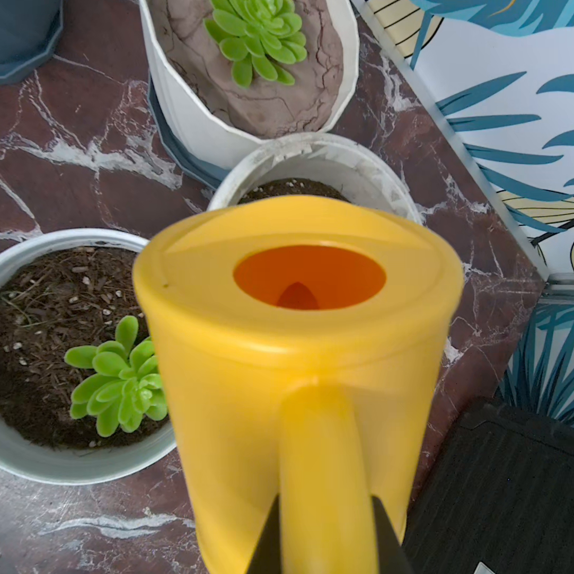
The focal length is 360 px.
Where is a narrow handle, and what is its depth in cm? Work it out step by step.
Position in the image: (328, 532)
Opposite edges: (280, 511), (371, 507)
Span in pixels = sqrt((371 - 280)^2 + (511 - 507)^2) = 91 px
Actual span ≈ 1.5 cm
Depth = focal length * actual span / span in pixels = 360 * 1.5 / 91 = 5.9 cm
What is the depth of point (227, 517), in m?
0.105
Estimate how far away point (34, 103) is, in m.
0.267
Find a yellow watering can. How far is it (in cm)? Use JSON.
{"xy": [328, 382], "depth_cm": 7.5}
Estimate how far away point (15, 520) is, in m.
0.278
